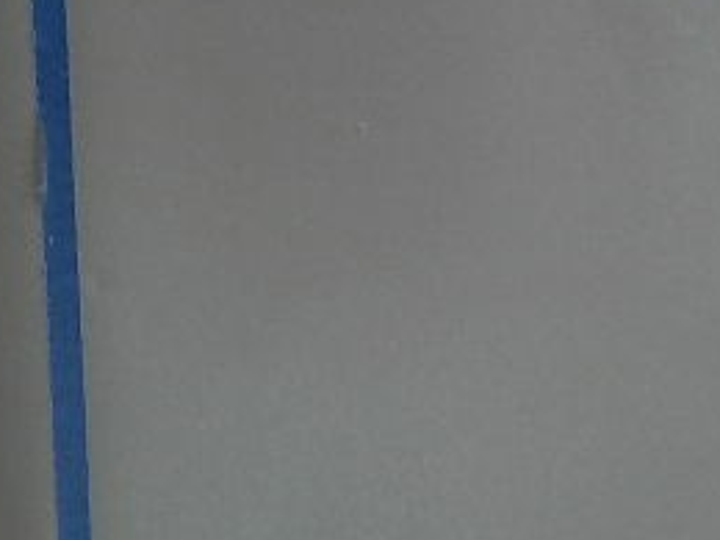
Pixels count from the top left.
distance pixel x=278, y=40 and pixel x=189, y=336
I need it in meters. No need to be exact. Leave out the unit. 0.09
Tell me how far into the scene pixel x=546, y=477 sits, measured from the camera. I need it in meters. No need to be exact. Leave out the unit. 0.39
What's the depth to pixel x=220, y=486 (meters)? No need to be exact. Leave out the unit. 0.39
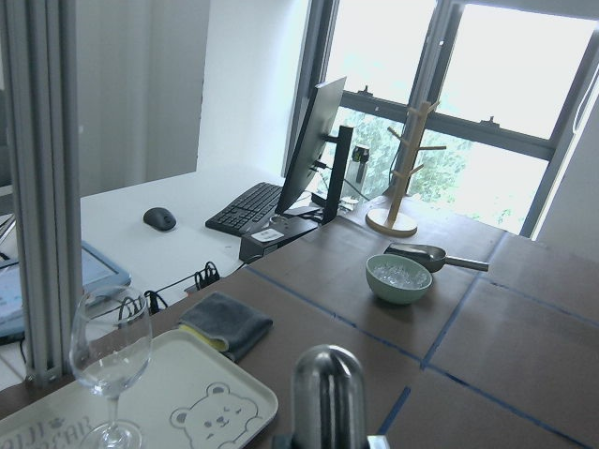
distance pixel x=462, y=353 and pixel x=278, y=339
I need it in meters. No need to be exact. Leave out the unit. 0.33
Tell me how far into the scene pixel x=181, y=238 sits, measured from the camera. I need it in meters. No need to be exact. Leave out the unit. 1.18
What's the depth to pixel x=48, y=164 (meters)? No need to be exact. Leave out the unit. 0.48
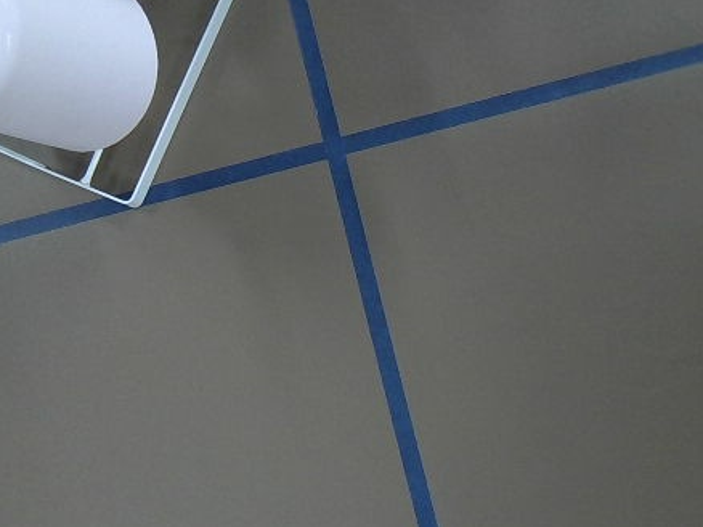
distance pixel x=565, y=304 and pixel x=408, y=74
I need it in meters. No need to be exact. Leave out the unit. 0.15
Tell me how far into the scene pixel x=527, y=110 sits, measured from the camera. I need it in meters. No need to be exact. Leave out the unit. 0.40
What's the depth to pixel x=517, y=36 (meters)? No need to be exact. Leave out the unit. 0.40
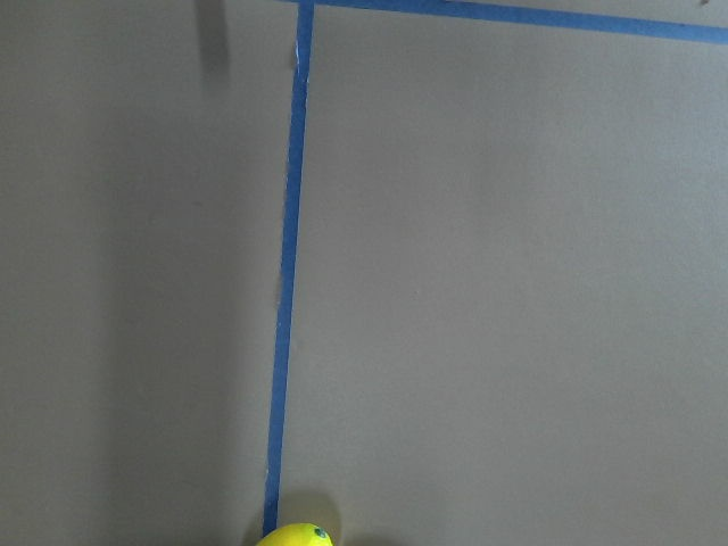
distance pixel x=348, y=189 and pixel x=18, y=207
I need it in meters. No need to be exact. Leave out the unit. 0.22
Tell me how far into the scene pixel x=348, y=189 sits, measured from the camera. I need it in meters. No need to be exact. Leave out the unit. 0.35
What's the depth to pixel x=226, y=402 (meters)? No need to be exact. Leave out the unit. 0.36
